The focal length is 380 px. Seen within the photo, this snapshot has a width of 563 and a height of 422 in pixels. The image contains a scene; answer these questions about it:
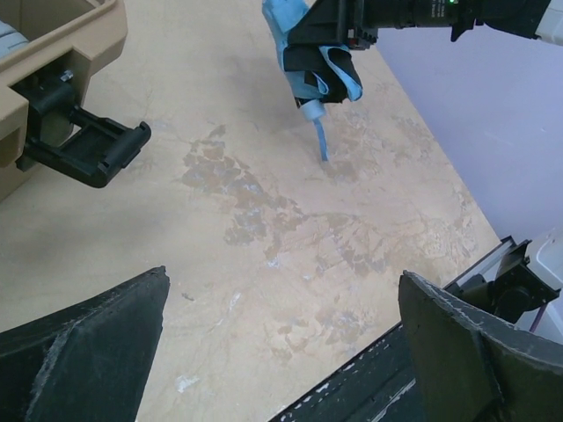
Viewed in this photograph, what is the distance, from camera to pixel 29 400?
73 millimetres

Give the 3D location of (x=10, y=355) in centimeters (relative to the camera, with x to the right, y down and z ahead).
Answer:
(-4.7, 2.5, 6.8)

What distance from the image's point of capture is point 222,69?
22.18 inches

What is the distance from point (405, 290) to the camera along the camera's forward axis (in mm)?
134

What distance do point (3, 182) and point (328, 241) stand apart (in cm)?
35.4

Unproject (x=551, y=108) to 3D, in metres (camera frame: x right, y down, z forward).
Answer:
(0.502, -0.191, 0.668)

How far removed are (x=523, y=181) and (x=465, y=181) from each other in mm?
118

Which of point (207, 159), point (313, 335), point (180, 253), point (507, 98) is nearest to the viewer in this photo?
point (180, 253)

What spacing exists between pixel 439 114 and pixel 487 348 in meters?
0.85

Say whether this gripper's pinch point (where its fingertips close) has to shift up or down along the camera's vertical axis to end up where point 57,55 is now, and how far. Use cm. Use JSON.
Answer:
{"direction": "up", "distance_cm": 11.5}

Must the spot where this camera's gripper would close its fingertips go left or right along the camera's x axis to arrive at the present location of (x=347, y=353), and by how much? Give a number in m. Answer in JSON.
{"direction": "right", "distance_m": 0.078}

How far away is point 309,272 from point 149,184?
21.2 cm

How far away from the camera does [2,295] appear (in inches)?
11.98

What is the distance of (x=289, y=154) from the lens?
1.813ft

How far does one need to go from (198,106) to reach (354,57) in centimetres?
45.2

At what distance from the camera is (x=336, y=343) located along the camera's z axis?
439mm

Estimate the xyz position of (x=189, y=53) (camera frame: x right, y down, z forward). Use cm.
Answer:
(-12.9, -22.3, 54.4)

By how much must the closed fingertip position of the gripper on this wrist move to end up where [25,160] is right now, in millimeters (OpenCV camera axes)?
(-163, -58, 99)

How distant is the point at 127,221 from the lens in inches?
15.11

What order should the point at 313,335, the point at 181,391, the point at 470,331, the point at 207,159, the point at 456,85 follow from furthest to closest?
the point at 456,85 > the point at 207,159 > the point at 313,335 > the point at 181,391 > the point at 470,331

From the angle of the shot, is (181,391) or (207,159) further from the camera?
(207,159)

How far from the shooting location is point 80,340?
0.09 m

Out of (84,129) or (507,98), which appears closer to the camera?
(84,129)

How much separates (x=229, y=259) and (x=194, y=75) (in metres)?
0.27

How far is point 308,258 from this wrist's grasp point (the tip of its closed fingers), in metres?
0.34

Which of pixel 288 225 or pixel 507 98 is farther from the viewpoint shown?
pixel 507 98

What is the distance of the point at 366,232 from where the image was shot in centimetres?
55.9
